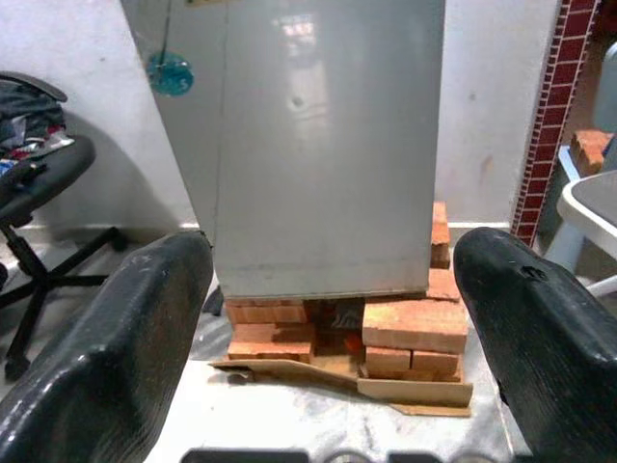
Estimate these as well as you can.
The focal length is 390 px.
Operator: Say which is nearer to the lens: the small teal round sticker at (171,72) or the point at (287,398).
Robot: small teal round sticker at (171,72)
Operator: Tell me the distance between the point at (410,244) and the small teal round sticker at (171,72). Measure in meters. Leave out the unit.
Robot: 0.530
Operator: How far does the camera sit from the point at (410,244), in meters? Leave out the unit.
Robot: 0.786
Operator: How far is the point at (153,313) from me, looking through this camera, in meters? Leave out the unit.
Robot: 0.067
Operator: What is the depth value of the point at (505,28), in meters? Leave out the unit.
Robot: 0.894
